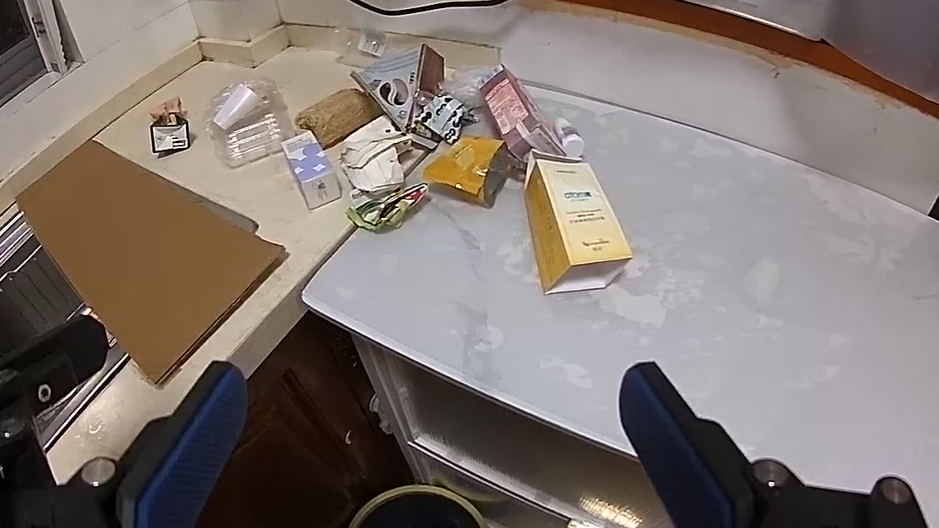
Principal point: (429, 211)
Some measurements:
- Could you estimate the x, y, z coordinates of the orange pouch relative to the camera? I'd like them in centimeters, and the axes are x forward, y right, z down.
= 45.2, 3.2, -5.2
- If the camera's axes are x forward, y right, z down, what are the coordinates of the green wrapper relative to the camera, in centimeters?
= 44.9, -4.2, -1.5
